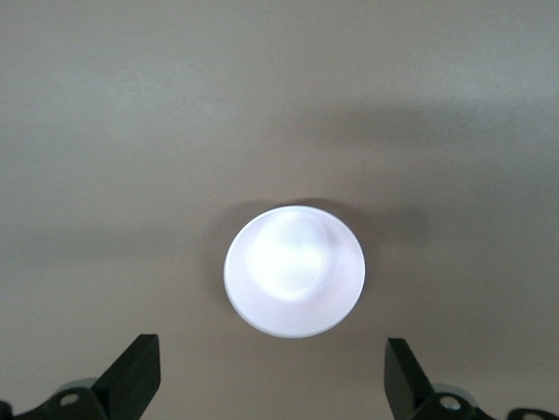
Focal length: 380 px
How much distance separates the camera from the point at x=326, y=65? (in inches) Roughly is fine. 13 inches.
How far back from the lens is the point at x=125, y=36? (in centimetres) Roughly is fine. 32 centimetres.
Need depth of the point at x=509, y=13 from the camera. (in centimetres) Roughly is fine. 31 centimetres.
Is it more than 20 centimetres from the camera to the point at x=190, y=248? Yep.
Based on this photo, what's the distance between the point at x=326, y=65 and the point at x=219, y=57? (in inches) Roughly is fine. 4 inches.
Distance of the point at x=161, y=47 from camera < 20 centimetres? Nope.
